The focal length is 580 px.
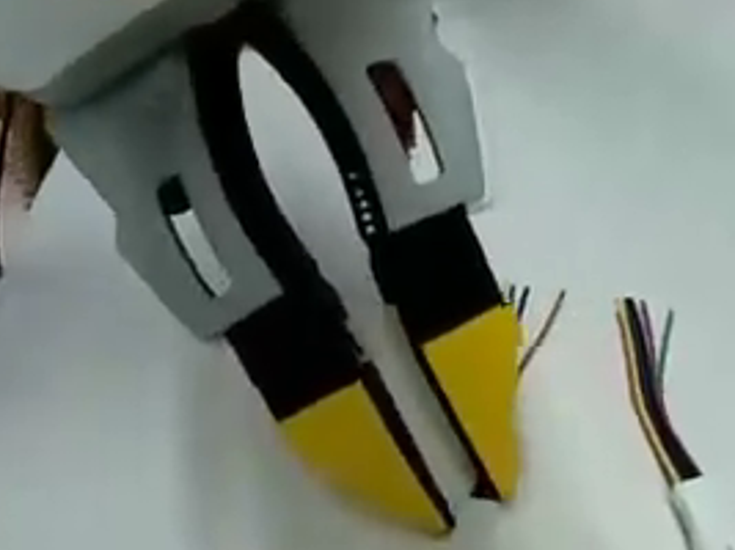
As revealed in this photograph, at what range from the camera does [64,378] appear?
21.3 cm

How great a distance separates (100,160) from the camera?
4.45 inches

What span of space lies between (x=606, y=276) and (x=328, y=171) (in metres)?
0.135

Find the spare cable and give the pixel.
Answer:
[706,543]

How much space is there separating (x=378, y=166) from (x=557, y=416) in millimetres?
87

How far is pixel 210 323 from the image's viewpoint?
0.118 metres

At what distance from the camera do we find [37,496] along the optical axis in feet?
0.575

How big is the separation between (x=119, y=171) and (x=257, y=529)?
10.0cm

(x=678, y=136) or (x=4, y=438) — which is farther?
(x=678, y=136)

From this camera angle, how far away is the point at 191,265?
11.9 cm

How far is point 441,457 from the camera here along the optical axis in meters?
0.150

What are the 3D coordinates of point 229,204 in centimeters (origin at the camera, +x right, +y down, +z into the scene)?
(-2.8, -1.5, 11.5)

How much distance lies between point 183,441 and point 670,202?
0.647 ft

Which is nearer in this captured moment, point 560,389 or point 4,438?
point 560,389

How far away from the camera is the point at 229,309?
0.118 m

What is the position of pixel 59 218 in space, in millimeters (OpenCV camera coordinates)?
(-184, -42, 313)

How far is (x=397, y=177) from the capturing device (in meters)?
0.115

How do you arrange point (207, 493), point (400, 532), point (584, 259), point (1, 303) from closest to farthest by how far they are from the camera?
point (400, 532) → point (207, 493) → point (584, 259) → point (1, 303)
